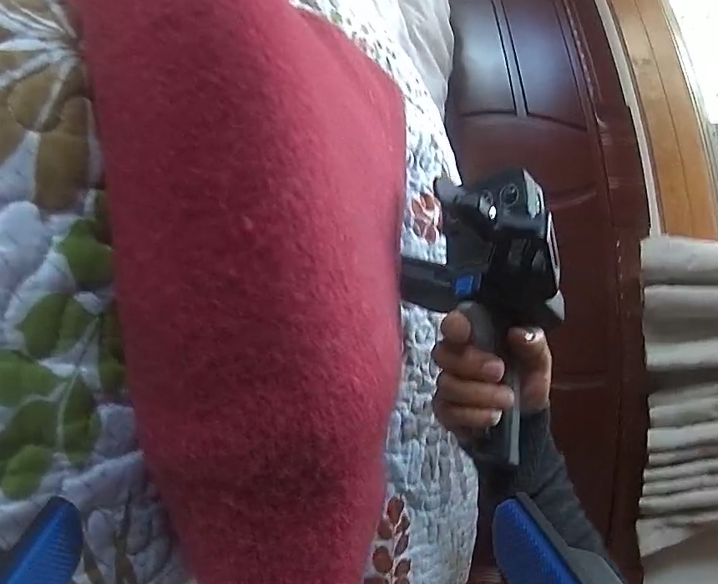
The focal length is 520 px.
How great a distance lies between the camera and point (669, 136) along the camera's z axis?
3.199ft

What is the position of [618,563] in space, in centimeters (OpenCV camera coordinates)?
(55.7, 52.8, 85.1)

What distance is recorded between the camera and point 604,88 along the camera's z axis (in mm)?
998

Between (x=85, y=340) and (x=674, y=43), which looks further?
(x=674, y=43)

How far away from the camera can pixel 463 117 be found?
3.459 feet

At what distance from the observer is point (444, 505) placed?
1.606 ft

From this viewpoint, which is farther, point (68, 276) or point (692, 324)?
point (692, 324)

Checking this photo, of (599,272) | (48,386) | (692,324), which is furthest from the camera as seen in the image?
(599,272)

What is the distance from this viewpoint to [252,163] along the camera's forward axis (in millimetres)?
128

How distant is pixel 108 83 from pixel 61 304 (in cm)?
6.6

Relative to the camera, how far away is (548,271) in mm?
346

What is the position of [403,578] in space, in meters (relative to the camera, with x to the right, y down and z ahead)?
(0.050, 0.269, 0.433)

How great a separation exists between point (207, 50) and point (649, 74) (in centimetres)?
123.4

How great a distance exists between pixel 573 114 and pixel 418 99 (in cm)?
71.3

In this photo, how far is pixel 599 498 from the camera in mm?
891

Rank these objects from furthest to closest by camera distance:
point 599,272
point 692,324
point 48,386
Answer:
point 599,272, point 692,324, point 48,386

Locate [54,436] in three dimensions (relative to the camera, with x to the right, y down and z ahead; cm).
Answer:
(-8.3, 3.8, 11.8)

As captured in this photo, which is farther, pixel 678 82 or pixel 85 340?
pixel 678 82

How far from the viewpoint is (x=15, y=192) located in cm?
11.4

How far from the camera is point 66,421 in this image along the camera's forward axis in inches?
4.81

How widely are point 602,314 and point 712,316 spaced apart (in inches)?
9.17

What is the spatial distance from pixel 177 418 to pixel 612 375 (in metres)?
0.966

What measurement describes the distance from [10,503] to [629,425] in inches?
40.39
